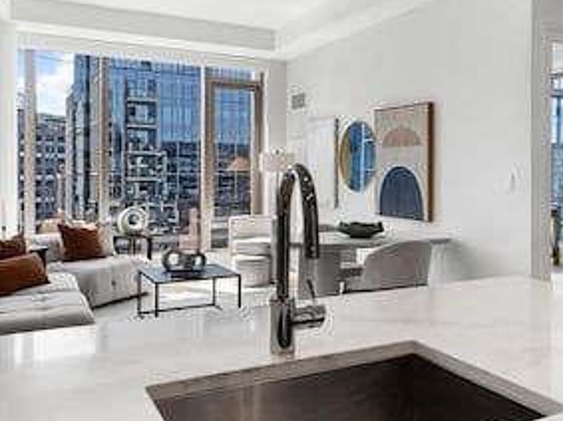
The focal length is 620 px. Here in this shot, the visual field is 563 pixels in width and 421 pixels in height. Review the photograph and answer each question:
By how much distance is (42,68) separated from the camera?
6989mm

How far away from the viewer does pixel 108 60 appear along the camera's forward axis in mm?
7256

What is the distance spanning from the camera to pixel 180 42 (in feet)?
22.1

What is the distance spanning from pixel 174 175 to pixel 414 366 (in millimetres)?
6530

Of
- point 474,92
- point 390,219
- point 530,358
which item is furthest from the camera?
point 390,219

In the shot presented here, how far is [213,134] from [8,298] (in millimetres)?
3891

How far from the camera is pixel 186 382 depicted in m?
1.11

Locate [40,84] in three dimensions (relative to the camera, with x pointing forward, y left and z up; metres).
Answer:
(6.99, 2.58, 1.39)

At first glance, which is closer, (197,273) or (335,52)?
(197,273)

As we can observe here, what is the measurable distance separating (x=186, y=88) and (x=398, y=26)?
10.6ft

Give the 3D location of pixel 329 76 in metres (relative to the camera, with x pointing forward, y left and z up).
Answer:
(6.48, -0.52, 1.43)

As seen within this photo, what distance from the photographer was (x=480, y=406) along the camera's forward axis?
114 cm

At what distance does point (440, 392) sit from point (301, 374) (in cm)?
29

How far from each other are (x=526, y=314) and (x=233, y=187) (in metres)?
6.56

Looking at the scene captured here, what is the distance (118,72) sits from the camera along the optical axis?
288 inches

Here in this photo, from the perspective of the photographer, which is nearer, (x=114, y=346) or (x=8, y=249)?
(x=114, y=346)

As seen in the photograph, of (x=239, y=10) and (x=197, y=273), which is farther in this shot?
(x=239, y=10)

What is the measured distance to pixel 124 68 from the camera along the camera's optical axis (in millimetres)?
7323

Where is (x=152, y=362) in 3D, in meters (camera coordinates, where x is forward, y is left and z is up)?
(1.20, 0.23, -0.27)

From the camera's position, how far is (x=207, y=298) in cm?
572

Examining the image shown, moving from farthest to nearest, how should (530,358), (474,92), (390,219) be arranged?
(390,219), (474,92), (530,358)

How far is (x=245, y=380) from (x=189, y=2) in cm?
543

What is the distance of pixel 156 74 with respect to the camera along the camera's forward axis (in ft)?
24.5
